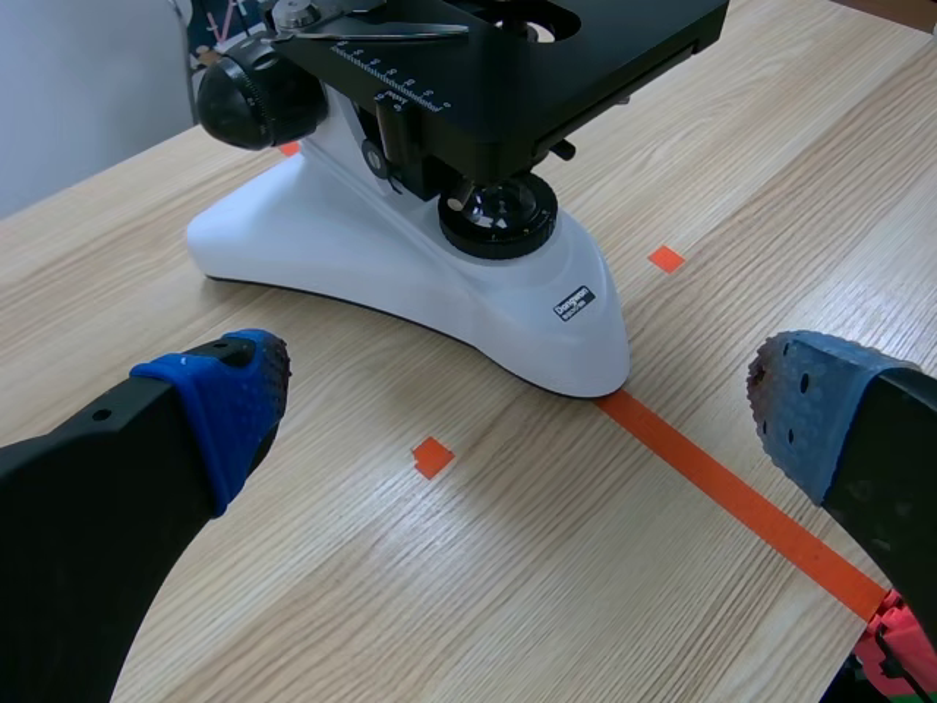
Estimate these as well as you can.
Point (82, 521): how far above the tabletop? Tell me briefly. It's 229 millimetres up.
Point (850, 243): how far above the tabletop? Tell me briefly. Its height is 0 millimetres.
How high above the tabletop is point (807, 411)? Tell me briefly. Its height is 207 millimetres.
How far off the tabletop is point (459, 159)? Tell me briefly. Its height is 173 millimetres.
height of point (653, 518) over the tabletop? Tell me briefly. It's 0 millimetres up.
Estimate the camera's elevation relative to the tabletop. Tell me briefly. It's 294 millimetres up.
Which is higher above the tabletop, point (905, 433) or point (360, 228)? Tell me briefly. It's point (905, 433).
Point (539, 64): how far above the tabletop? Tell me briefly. Its height is 185 millimetres.
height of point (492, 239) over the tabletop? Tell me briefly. It's 83 millimetres up.
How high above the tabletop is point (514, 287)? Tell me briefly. It's 65 millimetres up.
